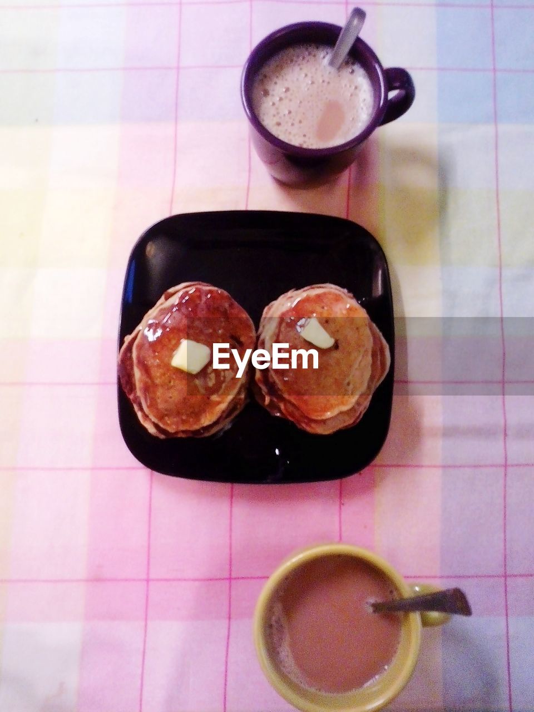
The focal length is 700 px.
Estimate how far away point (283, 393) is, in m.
0.412
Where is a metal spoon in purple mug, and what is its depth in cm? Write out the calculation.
Pixel: (347, 38)
Edges: (332, 68), (361, 9)
Apparent span = sqrt((361 - 332)**2 + (68 - 9)**2) = 66 px
Actual span ~ 3.7 cm
Distance from the camera = focal length * actual span / apparent span = 700 * 3.7 / 66 = 39.2 cm
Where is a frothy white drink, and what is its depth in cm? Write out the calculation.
Pixel: (312, 97)
Edges: (255, 84), (371, 111)
Apparent span = sqrt((371 - 255)**2 + (111 - 84)**2) = 119 px
Actual span ~ 7.0 cm
Distance from the camera = focal length * actual span / apparent span = 700 * 7.0 / 119 = 41.2 cm
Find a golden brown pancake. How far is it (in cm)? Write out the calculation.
Pixel: (179, 387)
Edges: (167, 436), (206, 285)
Apparent span = sqrt((206 - 167)**2 + (436 - 285)**2) = 156 px
Actual span ~ 9.1 cm
Distance from the camera = focal length * actual span / apparent span = 700 * 9.1 / 156 = 40.8 cm
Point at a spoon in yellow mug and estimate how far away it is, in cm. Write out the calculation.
Pixel: (428, 603)
Edges: (370, 606), (468, 602)
Apparent span = sqrt((468 - 370)**2 + (606 - 602)**2) = 98 px
Actual span ~ 5.1 cm
Distance from the camera = focal length * actual span / apparent span = 700 * 5.1 / 98 = 36.4 cm
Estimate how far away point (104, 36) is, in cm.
48.4
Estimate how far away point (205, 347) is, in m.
0.402
